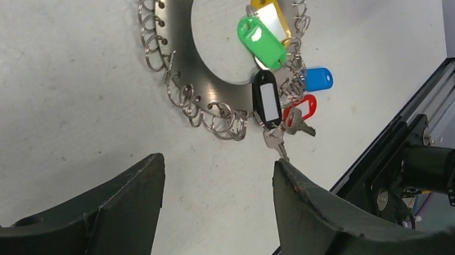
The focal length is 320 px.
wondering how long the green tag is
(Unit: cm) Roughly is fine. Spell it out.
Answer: five centimetres
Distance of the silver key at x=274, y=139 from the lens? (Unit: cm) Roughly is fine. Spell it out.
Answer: twenty-nine centimetres
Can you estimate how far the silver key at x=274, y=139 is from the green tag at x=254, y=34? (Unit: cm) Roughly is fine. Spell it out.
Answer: nine centimetres
